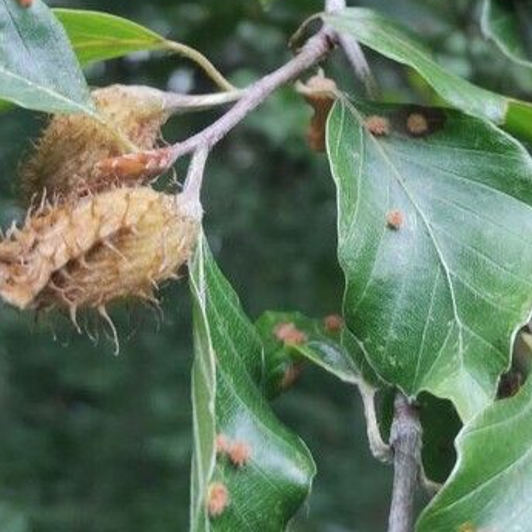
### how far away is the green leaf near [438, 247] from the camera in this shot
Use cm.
~19.0 centimetres

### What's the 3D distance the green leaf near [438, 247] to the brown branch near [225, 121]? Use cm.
~2.7 centimetres

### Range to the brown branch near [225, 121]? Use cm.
~18.9 centimetres

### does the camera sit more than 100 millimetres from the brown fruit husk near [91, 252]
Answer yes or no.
yes

